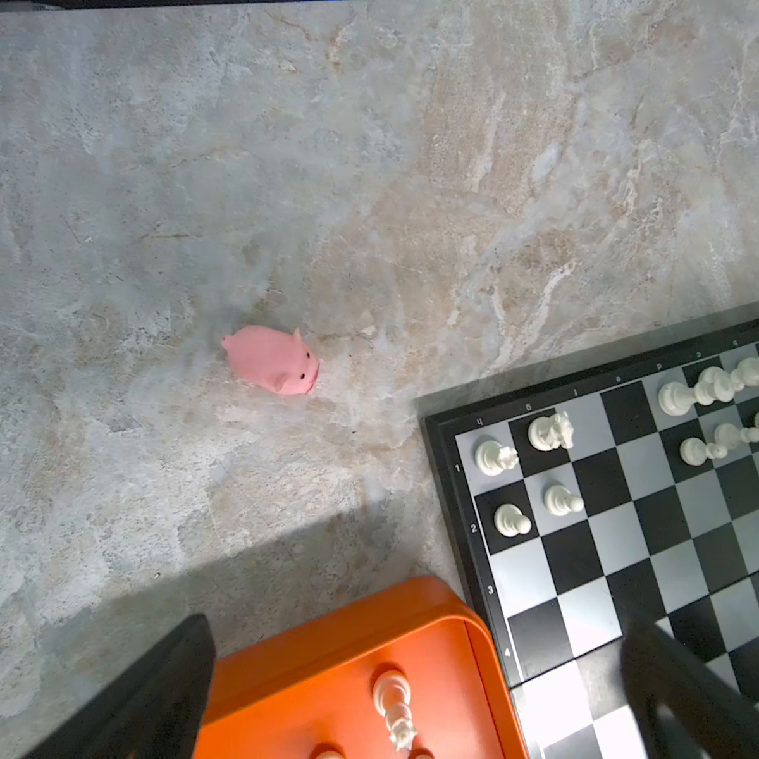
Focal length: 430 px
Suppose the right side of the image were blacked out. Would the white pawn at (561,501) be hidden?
yes
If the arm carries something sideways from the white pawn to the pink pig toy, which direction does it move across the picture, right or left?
left
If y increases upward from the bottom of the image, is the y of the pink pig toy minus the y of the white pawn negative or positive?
positive
